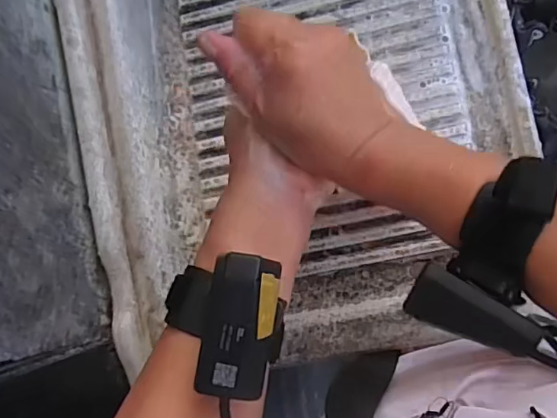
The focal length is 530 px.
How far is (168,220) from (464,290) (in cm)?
31.1

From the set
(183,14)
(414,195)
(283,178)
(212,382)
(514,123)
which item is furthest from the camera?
(183,14)

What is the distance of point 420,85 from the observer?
46.6cm

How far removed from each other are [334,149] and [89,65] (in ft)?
0.972

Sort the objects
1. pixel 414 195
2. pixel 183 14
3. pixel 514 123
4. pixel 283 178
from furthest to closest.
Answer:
pixel 183 14 > pixel 514 123 > pixel 283 178 > pixel 414 195

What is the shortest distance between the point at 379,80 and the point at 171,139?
244 millimetres

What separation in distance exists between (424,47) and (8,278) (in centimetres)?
38.3

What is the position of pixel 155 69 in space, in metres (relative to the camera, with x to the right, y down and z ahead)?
(-0.116, -0.135, 0.537)

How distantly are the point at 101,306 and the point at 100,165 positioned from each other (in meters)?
0.123

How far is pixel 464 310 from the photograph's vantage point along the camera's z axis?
10.78 inches

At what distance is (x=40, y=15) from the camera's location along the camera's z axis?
486 millimetres

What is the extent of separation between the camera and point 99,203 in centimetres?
47.3

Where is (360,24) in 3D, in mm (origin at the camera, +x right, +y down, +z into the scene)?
(78, -172, 496)

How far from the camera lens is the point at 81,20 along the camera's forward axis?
19.65 inches

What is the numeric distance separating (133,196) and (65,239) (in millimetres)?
67

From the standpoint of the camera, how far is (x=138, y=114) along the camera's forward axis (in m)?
0.503

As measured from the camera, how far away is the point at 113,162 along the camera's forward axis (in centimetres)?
49.2

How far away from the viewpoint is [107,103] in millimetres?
497

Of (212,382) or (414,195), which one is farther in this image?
(414,195)

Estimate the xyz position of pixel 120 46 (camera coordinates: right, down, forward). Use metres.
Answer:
(-0.141, -0.146, 0.505)

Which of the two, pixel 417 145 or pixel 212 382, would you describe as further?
pixel 417 145

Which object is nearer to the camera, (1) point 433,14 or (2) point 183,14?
(1) point 433,14

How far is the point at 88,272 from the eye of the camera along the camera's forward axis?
1.548ft
